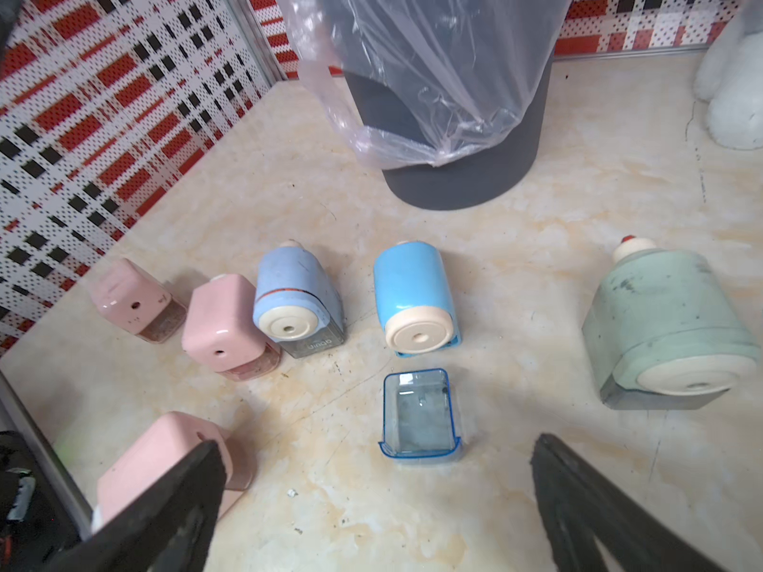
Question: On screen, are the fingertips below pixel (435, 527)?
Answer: no

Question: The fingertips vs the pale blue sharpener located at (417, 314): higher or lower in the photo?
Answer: lower

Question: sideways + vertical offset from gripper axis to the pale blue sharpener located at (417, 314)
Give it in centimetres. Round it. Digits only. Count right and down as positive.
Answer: (3, 3)

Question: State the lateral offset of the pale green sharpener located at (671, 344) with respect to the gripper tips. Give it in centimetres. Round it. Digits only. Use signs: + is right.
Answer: 15

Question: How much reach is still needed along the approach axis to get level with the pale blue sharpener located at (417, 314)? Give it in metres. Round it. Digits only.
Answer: 0.12

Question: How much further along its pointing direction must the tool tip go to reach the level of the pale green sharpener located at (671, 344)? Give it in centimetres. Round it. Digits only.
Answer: 7

